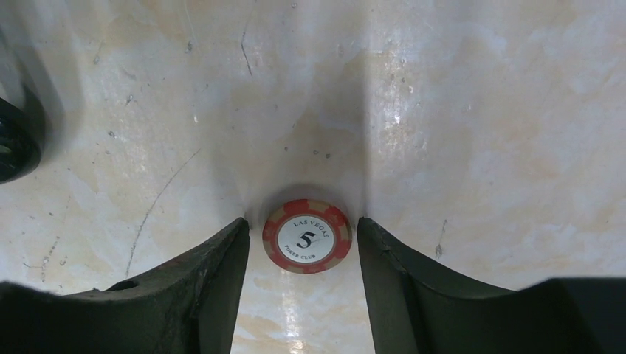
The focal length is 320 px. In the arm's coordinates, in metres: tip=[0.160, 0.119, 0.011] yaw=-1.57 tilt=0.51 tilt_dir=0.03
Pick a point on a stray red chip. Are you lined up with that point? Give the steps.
Stray red chip: at (307, 236)
Spot straight below the gripper: (304, 223)
Gap right in the image ≈ 0.002 m
Gap up in the image ≈ -0.004 m
Image right, in the arm's axes = (cos(yaw), sin(yaw)) = (cos(-1.57), sin(-1.57)) = (0.001, -1.000)
Image up, in the arm's axes = (-sin(yaw), cos(yaw)) = (1.000, 0.001)
Move = gap right × image right + gap up × image up = 0.002 × (0.001, -1.000) + (-0.004) × (1.000, 0.001) = (-0.004, -0.002) m
Target = tip + move = (0.160, 0.119) + (-0.004, -0.002) = (0.156, 0.117) m
Distance to move = √((-0.004)² + (-0.002)²) = 0.004 m
Lined up (within 0.02 m)? 0.004 < 0.02, so yes
